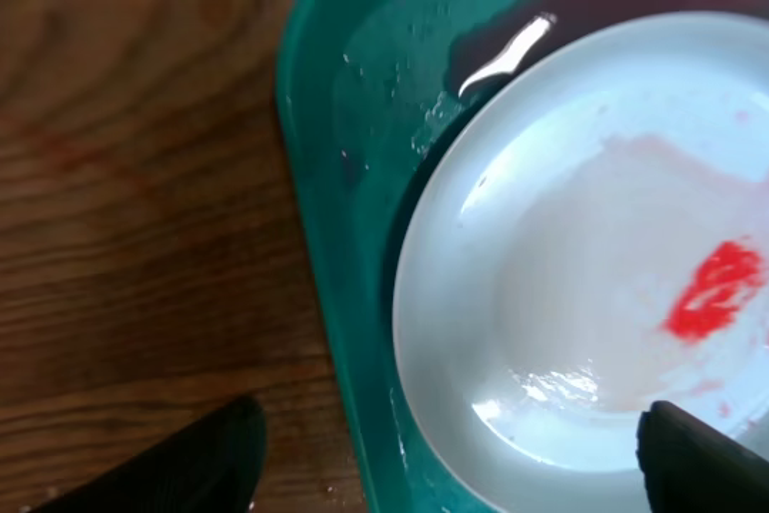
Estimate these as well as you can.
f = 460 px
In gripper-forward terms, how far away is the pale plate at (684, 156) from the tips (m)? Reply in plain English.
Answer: The pale plate at (684, 156) lies ahead of the gripper tips, along the gripper axis, by 0.095 meters.
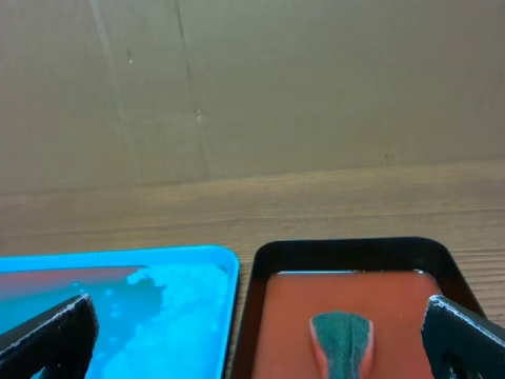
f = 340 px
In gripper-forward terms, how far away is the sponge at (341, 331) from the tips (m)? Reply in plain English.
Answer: The sponge at (341, 331) lies ahead of the gripper tips, along the gripper axis, by 0.127 meters.
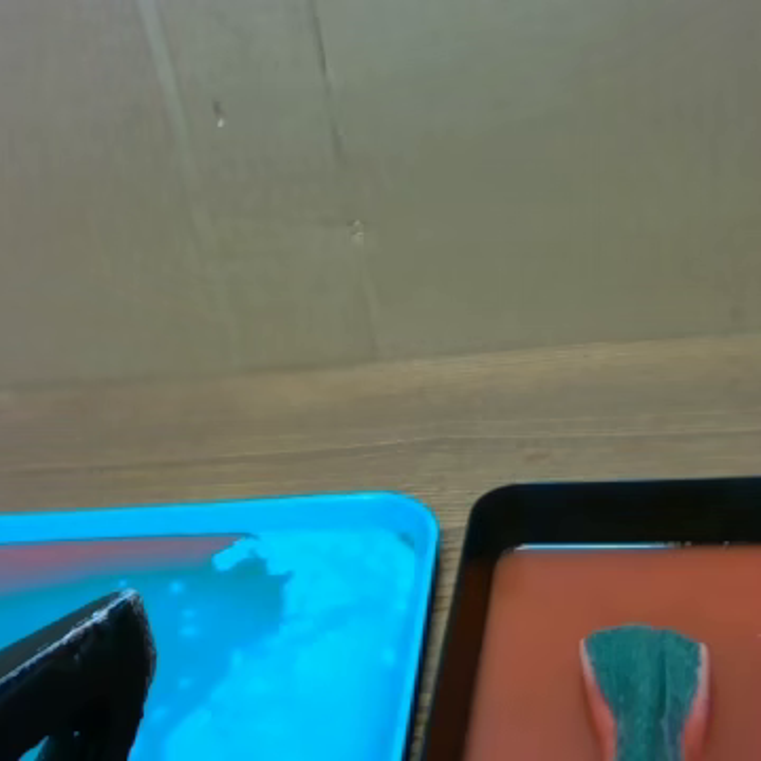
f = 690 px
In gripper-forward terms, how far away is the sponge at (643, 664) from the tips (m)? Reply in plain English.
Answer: The sponge at (643, 664) lies ahead of the gripper tips, along the gripper axis, by 0.127 meters.
